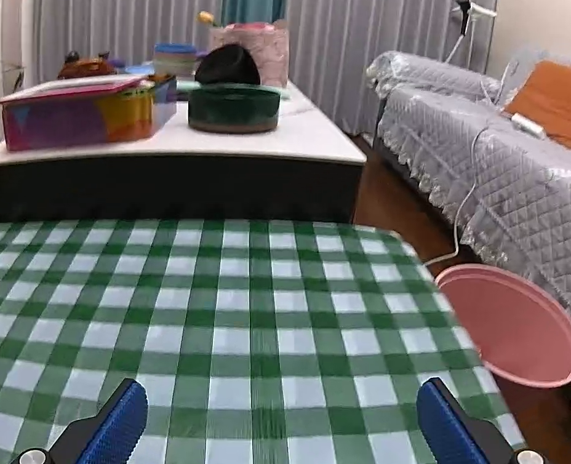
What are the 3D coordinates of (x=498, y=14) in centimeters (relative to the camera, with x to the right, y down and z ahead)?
(138.9, -149.5, 191.8)

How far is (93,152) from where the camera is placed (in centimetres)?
44.7

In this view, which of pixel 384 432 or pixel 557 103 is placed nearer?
pixel 384 432

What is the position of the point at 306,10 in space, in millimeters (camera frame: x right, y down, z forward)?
(122, -1329, 1986)

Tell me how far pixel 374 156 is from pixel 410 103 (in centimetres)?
54.1

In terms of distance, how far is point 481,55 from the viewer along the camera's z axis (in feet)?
6.841

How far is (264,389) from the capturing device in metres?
0.275

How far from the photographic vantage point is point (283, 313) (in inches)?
14.10

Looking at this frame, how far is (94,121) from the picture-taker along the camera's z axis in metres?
0.455

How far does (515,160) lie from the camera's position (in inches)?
33.00

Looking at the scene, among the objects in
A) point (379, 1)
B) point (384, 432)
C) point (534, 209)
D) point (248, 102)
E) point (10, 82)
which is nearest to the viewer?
point (384, 432)

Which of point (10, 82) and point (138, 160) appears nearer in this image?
point (138, 160)

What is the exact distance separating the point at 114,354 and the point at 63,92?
0.351 meters

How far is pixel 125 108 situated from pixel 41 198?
175mm

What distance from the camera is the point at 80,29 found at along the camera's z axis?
181.8 centimetres

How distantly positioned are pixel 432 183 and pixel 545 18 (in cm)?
139.2

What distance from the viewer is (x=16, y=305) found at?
0.321 m

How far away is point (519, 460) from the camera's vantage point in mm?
62

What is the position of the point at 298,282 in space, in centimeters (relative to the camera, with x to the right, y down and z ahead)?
(1.4, 5.4, 40.7)

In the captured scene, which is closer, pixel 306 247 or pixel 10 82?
pixel 306 247

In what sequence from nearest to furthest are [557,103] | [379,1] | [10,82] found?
1. [557,103]
2. [10,82]
3. [379,1]

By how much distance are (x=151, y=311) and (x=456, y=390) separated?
0.956 feet

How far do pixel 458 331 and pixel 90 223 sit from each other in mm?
477
